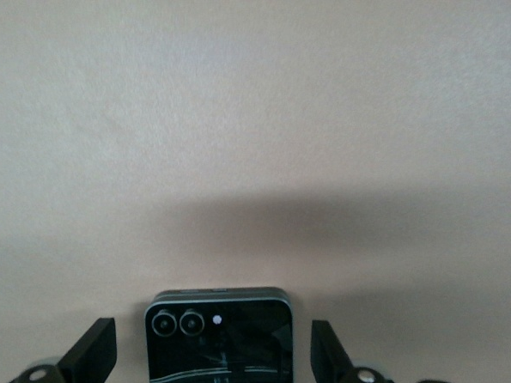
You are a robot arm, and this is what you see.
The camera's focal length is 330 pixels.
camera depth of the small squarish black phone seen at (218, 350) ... 6 in
